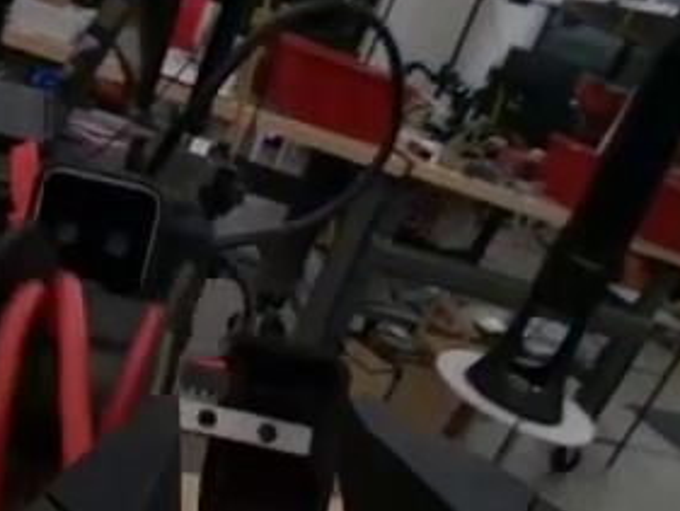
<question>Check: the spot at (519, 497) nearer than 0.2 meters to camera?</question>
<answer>Yes.</answer>
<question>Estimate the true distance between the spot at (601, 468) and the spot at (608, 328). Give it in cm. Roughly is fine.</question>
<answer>My estimate is 74 centimeters.</answer>
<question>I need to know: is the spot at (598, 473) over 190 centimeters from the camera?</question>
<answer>Yes.</answer>
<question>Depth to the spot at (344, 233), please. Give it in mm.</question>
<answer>Maybe 2693 millimeters.</answer>
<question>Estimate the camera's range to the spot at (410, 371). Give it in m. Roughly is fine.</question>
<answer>I'd say 2.71 meters.</answer>
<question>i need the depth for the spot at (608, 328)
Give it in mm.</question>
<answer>It's roughly 3129 millimeters from the lens.</answer>
